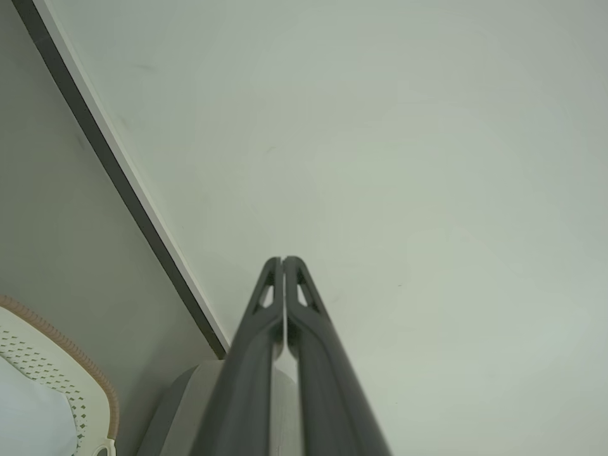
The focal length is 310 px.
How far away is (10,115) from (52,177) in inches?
4.54

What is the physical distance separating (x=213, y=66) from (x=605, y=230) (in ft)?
2.827

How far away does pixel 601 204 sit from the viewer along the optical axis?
25.65 inches

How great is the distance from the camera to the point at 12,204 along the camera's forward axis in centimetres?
44.8

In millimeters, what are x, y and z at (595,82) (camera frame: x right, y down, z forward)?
(489, -244, 544)

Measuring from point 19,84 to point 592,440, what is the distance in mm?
1945

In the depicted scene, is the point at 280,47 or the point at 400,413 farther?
the point at 400,413

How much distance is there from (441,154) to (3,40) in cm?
81.0

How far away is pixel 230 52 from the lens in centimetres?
54.6

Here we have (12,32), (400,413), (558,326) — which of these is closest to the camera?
(12,32)

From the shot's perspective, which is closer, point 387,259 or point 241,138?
point 241,138

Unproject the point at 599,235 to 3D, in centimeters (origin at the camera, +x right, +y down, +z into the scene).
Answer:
(62.8, 1.6, 68.7)

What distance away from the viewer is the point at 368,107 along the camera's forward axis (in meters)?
0.586

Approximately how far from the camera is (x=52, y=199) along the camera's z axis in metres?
0.523

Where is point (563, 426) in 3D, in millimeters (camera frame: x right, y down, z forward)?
(895, 684, 1062)

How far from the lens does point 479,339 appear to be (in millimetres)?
867

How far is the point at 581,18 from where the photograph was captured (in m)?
0.501

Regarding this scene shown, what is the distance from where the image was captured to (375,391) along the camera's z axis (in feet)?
3.326

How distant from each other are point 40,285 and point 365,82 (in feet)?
2.164

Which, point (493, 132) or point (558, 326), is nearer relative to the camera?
point (493, 132)

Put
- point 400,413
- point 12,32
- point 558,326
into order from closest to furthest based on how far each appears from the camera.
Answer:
point 12,32 < point 558,326 < point 400,413

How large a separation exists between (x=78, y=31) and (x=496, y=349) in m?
1.228

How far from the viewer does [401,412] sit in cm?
106.8
